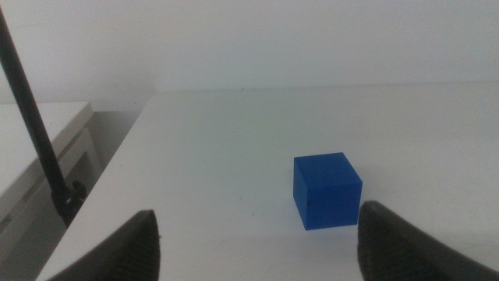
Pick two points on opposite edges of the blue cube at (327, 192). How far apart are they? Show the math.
Physical size ≈ 6.9 cm
Opposite edges: (324, 155), (331, 227)
Size in the image = √((331 − 324)² + (227 − 155)²) = 72 px
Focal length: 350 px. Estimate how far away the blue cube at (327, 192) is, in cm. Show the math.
Depth = focal length × physical size / size in the image = 350 × 6.9 / 72 = 33.5 cm
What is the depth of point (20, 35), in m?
0.608
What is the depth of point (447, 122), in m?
0.496
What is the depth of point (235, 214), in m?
0.359
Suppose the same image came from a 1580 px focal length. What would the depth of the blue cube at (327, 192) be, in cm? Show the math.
Depth = focal length × physical size / size in the image = 1580 × 6.9 / 72 = 151.4 cm
